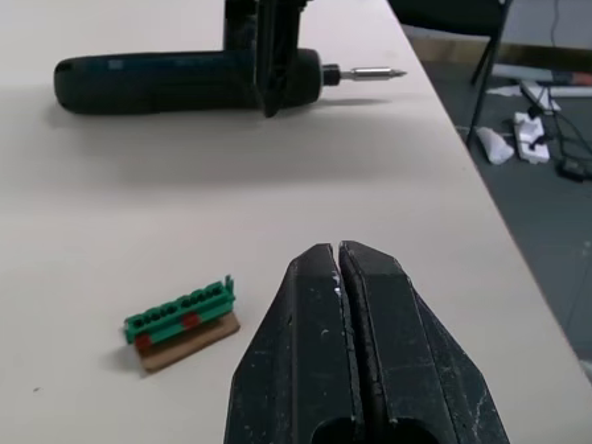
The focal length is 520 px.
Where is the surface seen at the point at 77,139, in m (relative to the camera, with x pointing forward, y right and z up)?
(0.338, -0.143, 0.054)

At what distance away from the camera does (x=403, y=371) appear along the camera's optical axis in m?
0.064

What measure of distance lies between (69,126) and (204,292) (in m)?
0.197

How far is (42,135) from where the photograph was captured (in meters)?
0.340

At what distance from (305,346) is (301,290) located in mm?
12

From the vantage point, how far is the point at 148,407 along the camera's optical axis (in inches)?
8.11

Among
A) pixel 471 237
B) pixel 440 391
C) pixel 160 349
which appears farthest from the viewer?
pixel 471 237

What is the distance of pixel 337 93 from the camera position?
1.311 feet

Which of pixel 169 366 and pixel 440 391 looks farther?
pixel 169 366

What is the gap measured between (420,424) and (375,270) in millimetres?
26

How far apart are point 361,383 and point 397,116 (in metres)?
0.338

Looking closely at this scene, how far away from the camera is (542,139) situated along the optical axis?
5.110ft

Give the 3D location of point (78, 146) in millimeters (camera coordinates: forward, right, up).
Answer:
(332, -140, 49)

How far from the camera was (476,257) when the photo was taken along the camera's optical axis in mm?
284

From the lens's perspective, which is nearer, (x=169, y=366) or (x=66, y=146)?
(x=169, y=366)

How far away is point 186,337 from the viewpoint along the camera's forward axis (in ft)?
0.730

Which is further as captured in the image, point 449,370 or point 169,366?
point 169,366

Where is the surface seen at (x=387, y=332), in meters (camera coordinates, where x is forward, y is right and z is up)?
(0.068, 0.012, -0.014)

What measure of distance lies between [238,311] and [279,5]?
0.179 meters

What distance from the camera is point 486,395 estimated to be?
0.064 m

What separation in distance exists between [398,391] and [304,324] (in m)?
0.015

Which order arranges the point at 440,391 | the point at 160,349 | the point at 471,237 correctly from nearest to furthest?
the point at 440,391 < the point at 160,349 < the point at 471,237

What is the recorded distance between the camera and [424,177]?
1.088 feet
